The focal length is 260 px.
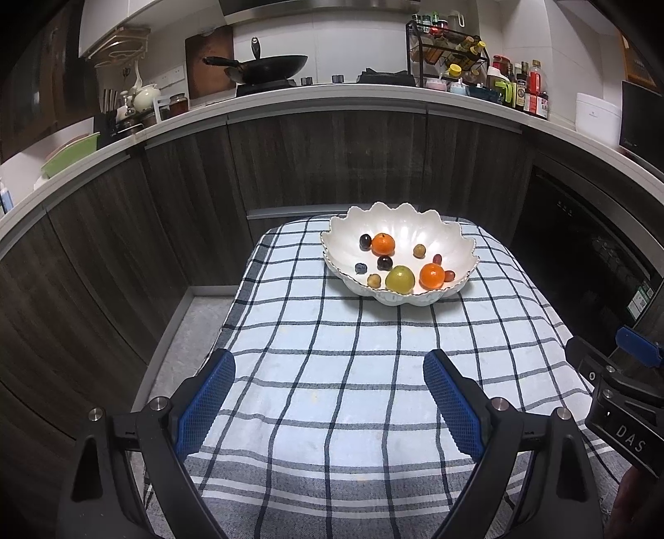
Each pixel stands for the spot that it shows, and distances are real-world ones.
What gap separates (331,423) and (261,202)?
2.384 ft

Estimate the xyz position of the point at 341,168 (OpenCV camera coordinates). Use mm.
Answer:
(38, -346, 719)

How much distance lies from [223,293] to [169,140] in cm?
70.7

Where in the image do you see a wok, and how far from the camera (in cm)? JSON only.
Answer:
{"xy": [266, 69], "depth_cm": 64.3}

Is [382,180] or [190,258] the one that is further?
[190,258]

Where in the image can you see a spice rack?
(448, 58)

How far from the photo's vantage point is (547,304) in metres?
0.356

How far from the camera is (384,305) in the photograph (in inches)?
15.98

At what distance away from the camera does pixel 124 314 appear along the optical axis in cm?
63.3

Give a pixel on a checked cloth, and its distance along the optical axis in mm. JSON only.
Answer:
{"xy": [352, 365], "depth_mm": 325}

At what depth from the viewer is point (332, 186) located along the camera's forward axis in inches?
30.04

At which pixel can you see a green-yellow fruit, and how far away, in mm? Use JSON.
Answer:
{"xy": [400, 278], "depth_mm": 385}

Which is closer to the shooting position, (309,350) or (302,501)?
(302,501)

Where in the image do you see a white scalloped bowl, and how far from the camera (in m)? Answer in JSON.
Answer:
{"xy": [455, 244], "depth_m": 0.457}

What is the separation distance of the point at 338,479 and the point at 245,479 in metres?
0.096

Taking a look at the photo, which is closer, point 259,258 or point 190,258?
point 259,258

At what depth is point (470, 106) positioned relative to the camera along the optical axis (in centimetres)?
52.0

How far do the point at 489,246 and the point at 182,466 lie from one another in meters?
0.629

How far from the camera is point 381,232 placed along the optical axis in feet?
1.612

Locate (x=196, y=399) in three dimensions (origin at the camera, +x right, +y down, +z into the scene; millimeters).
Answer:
(-44, 39, 71)

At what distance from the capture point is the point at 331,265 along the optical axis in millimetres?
396

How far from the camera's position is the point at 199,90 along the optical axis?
2.948 ft
